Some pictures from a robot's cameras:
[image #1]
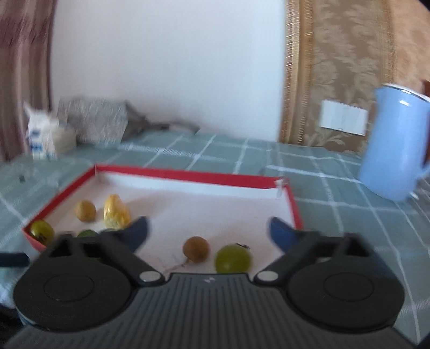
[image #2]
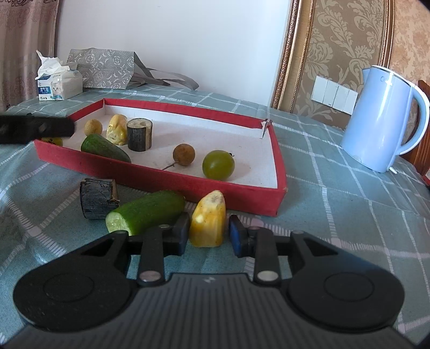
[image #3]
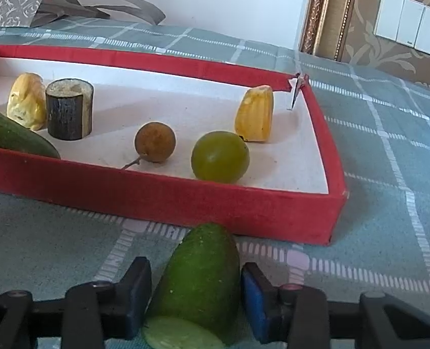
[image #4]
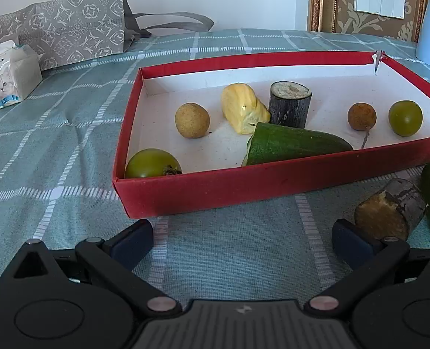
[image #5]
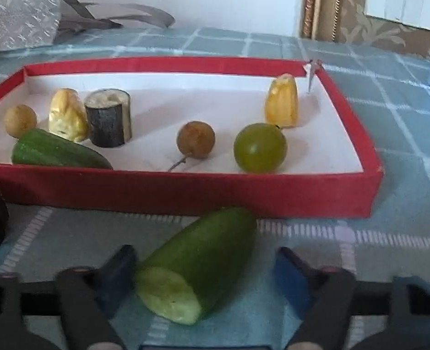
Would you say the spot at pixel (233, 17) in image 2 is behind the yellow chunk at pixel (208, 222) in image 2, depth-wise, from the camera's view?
Yes.
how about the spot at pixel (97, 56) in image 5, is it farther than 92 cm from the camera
No.
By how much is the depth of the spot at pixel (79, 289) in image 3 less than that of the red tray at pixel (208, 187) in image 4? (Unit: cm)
6.5 cm.
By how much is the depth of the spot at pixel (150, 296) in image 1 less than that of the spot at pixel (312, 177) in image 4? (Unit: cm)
11.9 cm.
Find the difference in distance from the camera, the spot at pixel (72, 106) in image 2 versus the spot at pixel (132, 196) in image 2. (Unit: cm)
20.9 cm.
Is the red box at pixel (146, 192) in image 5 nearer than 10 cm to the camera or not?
No.
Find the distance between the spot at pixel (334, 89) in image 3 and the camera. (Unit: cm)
46.3 cm.
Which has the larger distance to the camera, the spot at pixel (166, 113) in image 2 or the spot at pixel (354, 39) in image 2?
The spot at pixel (354, 39) in image 2.
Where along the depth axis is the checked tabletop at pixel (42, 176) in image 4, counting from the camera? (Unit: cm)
20.8 cm.
